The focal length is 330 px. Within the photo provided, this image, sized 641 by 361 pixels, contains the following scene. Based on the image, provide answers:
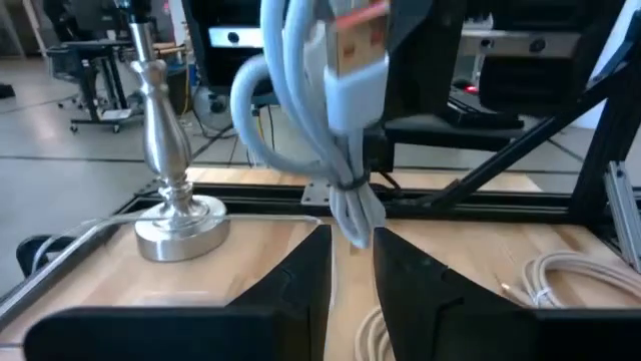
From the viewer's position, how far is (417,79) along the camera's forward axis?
133 millimetres

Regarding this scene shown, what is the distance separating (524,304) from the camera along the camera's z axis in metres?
0.365

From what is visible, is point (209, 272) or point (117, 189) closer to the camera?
point (209, 272)

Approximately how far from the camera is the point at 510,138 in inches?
31.03

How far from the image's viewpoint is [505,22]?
134 mm

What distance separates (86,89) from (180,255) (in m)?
4.919

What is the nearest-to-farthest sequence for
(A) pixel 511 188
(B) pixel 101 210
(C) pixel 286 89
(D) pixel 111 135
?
(C) pixel 286 89 < (A) pixel 511 188 < (B) pixel 101 210 < (D) pixel 111 135

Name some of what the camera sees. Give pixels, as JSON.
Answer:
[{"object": "plug", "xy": [357, 50]}]

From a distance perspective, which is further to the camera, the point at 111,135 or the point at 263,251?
the point at 111,135

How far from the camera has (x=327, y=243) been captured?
9.1 centimetres

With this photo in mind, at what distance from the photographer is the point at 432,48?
4.93 inches

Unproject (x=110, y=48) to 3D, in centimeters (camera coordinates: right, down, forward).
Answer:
(-274.8, -174.7, 414.6)

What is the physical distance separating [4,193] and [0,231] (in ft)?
2.392

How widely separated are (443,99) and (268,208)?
440 millimetres

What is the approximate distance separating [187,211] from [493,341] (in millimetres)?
475

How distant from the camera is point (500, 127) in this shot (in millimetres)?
808

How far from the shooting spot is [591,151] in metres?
0.478

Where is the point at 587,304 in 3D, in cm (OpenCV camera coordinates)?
(30.1, 13.7, 36.7)
